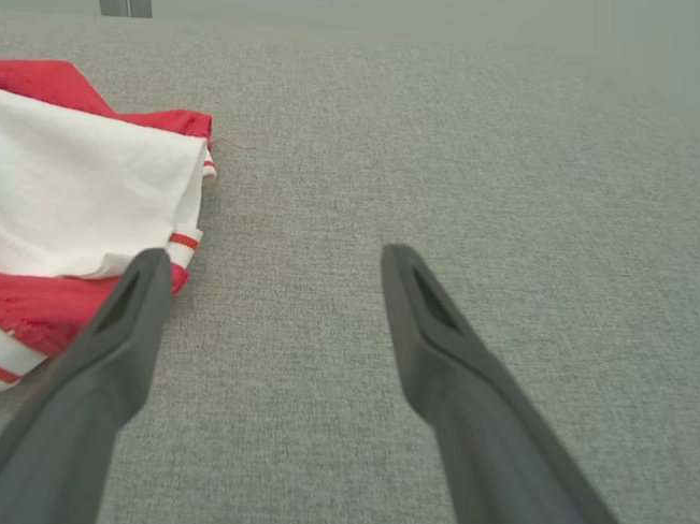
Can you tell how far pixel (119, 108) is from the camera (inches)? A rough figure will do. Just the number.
11
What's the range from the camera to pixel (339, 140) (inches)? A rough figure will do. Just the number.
12
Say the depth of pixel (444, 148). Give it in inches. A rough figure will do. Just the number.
12
